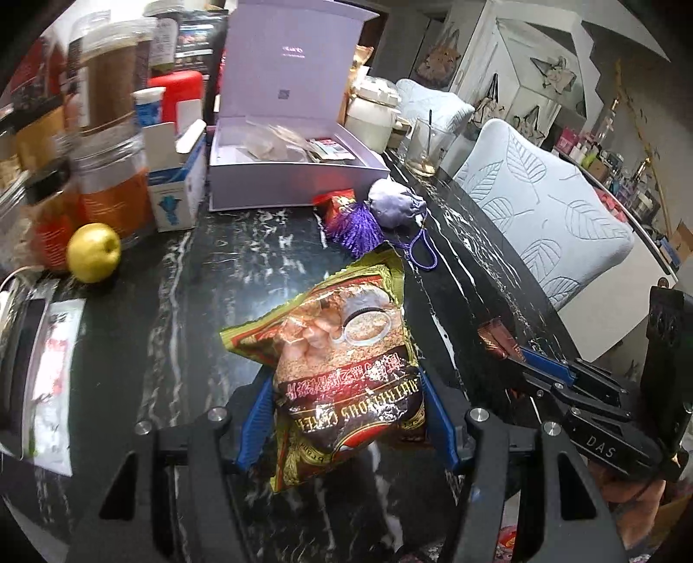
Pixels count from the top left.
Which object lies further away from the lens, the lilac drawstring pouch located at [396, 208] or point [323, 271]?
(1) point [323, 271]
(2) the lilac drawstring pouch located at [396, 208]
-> 2
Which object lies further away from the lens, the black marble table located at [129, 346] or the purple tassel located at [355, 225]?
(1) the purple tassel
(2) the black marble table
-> 1
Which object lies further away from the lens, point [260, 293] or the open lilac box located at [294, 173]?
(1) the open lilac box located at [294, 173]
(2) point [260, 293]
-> 1
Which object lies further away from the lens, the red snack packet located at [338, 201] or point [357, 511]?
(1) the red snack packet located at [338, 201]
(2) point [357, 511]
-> 1
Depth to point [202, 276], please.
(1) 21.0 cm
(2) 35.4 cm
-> 1
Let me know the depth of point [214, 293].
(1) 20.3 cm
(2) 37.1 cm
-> 1
